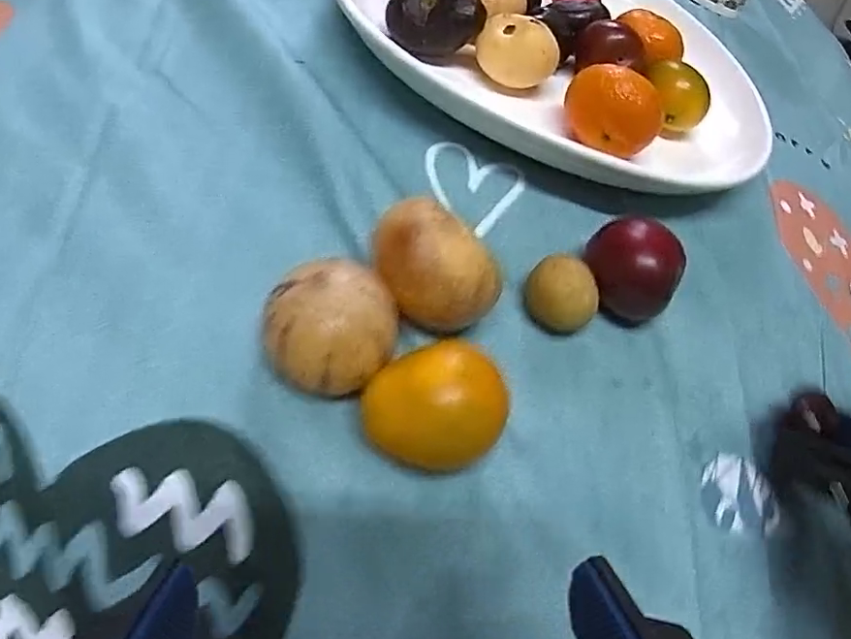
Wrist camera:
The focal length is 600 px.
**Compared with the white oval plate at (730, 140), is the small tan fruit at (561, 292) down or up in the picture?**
Down.

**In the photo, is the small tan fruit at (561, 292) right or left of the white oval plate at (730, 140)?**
Left.

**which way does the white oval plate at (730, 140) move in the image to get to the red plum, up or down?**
Down.

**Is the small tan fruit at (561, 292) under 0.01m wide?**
No.

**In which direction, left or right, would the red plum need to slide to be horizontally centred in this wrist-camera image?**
Left.

